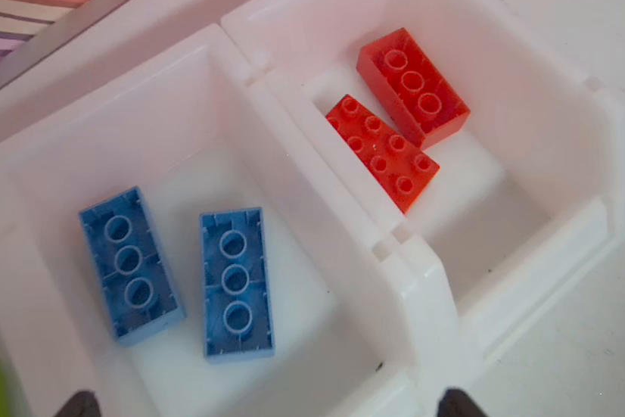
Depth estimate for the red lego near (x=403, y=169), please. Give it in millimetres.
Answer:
271 mm.
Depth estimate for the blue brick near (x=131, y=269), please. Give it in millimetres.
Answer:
245 mm.
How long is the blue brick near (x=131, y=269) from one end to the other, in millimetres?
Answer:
67 mm.
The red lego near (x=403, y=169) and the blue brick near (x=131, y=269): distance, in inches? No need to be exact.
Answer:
6 in.
